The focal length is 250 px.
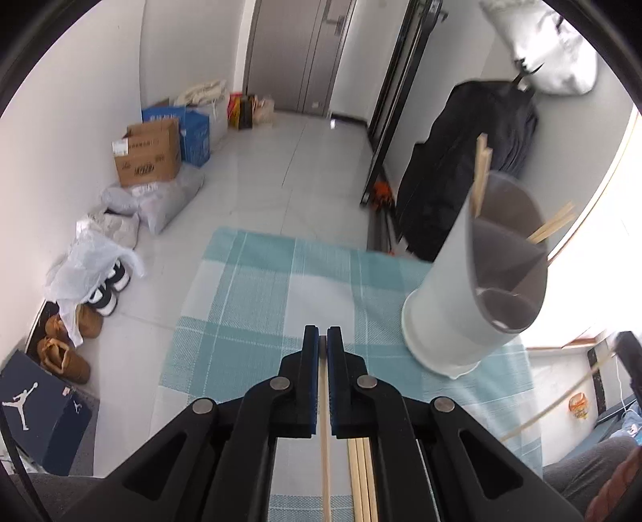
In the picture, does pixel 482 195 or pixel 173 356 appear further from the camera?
pixel 173 356

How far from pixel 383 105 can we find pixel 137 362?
2.233 meters

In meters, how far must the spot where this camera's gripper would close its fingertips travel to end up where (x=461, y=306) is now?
0.111

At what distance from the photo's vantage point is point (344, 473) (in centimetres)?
15.3

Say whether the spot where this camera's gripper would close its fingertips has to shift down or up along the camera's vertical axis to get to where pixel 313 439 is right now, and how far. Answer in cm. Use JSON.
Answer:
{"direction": "down", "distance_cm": 10.0}

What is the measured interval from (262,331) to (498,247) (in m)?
0.227

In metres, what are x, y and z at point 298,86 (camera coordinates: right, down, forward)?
(-0.206, -1.752, 1.819)

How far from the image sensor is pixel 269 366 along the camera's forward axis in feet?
0.671

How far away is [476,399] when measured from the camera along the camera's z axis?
0.685ft

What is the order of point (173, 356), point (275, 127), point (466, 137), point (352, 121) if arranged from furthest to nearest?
point (352, 121) → point (275, 127) → point (466, 137) → point (173, 356)

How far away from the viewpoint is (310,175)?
4.040ft

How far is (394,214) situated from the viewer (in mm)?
1054

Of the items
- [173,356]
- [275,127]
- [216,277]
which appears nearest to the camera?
[173,356]

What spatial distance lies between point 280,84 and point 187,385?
2.500 metres

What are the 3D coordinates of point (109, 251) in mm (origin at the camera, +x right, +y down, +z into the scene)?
(-635, -70, 541)

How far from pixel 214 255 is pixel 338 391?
9.31 inches

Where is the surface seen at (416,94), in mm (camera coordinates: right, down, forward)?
(468, -873, 901)

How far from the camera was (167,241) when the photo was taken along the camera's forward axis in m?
0.779

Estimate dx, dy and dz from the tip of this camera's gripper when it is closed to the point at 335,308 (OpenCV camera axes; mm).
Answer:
(16, 1, 126)

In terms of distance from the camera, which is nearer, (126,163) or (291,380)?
(291,380)

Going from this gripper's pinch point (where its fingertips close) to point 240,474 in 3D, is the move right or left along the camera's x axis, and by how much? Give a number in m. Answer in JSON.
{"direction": "left", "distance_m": 0.018}

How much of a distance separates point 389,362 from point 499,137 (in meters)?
0.403

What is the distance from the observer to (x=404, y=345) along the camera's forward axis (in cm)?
24.2

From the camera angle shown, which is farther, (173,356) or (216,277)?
(216,277)

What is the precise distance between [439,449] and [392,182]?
130.3cm

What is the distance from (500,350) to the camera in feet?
0.839

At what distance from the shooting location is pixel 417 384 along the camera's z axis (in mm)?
216
